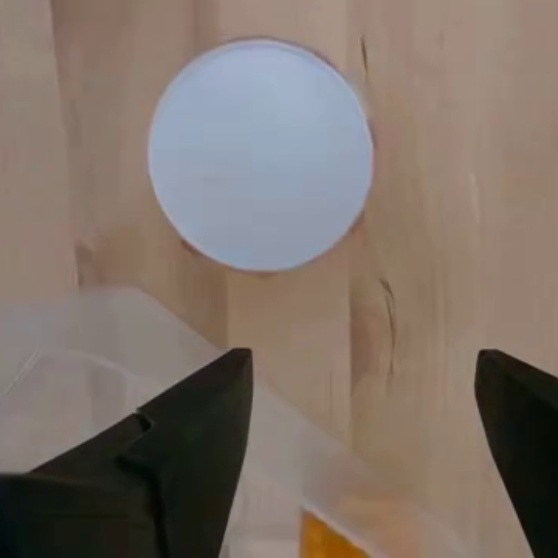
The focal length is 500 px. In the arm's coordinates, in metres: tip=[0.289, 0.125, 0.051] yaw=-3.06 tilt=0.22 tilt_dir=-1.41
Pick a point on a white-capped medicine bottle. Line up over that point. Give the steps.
White-capped medicine bottle: at (261, 154)
Going straight down, the gripper lands at: (359, 312)
Gap right in the picture ≈ -0.022 m
Gap up in the picture ≈ 0.045 m
Picture right, in the arm's axes = (cos(yaw), sin(yaw)) = (cos(-3.06), sin(-3.06)) = (-0.997, -0.082)
Picture up, in the arm's axes = (-sin(yaw), cos(yaw)) = (0.082, -0.997)
Move = gap right · picture right + gap up · picture up = -0.022 · (-0.997, -0.082) + 0.045 · (0.082, -0.997) = (0.026, -0.043) m
Goal = tip + move = (0.289, 0.125) + (0.026, -0.043) = (0.315, 0.082) m
Length of the move = √(0.026² + (-0.043)²) = 0.050 m
Lined up to begin with (within 0.02 m)? 0.050 ≥ 0.02, so no
